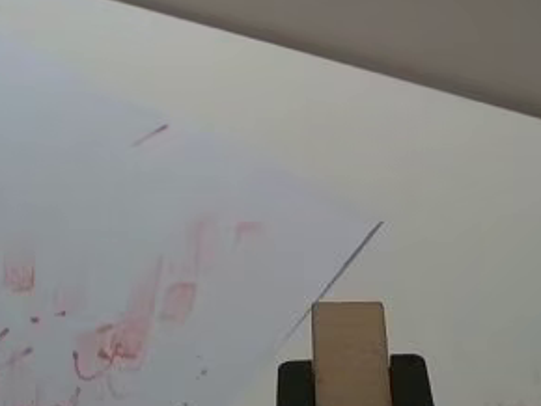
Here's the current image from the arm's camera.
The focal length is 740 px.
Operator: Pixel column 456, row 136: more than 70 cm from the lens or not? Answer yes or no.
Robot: no
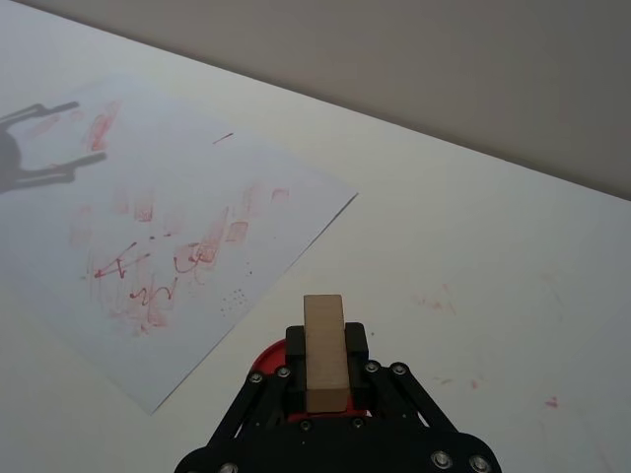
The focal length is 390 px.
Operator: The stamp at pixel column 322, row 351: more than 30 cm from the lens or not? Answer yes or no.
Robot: no
